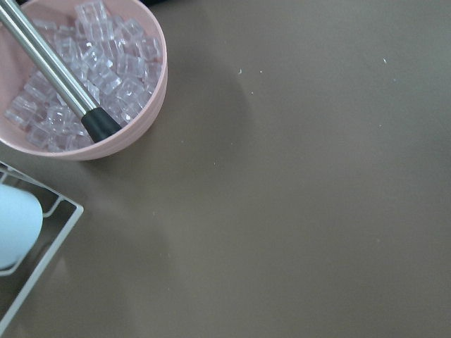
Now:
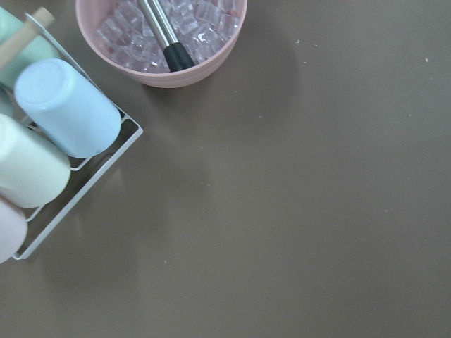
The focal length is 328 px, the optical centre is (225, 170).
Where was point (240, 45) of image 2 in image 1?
[178, 88]
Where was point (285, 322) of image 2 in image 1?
out of view
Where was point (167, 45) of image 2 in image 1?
[84, 113]
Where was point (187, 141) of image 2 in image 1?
[136, 210]
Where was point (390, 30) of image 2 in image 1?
[337, 38]
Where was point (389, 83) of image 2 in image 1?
[349, 96]
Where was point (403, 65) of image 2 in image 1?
[360, 73]
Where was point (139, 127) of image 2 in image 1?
[77, 206]
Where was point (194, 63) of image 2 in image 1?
[121, 125]
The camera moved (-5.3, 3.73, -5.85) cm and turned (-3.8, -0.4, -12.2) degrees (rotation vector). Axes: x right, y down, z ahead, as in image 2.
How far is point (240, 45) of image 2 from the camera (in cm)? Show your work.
In image 1: (178, 88)
Lens distortion: small
Corrected for the turn = (178, 88) rotated by (3.8, 0.4, 12.2) degrees = (200, 57)
Parallax in x = 200 − 240 = -40 px
Pixels from centre = 200 − 225 = -25 px
Depth = (focal length × move right − pixels from centre × move ahead) / parallax = (328 × (-5.3) − (-25) × (-5.85)) / (-40) = (-1738.4 − 146.25) / (-40) = -1884.65 / (-40) = 47.1 cm
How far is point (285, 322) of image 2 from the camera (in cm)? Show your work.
In image 1: out of view, so can't triangulate
Estimated depth ≈ 38.8 cm
